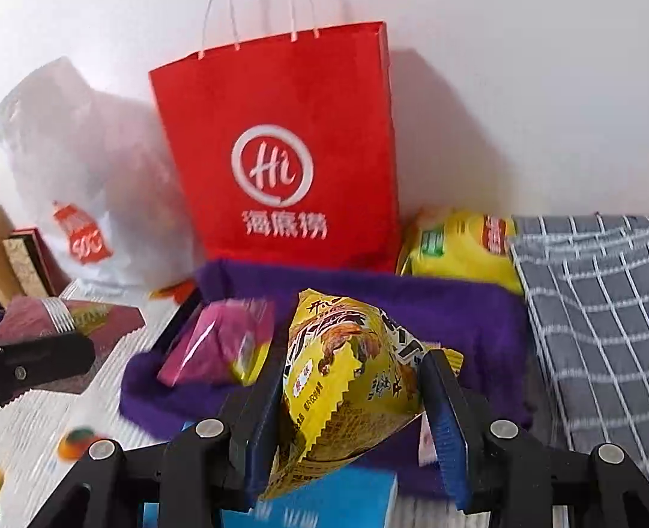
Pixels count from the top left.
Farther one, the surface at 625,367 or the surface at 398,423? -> the surface at 625,367
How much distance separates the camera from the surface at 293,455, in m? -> 0.093 m
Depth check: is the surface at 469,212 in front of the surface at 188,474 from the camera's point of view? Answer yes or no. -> no
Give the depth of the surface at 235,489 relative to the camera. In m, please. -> 0.066 m
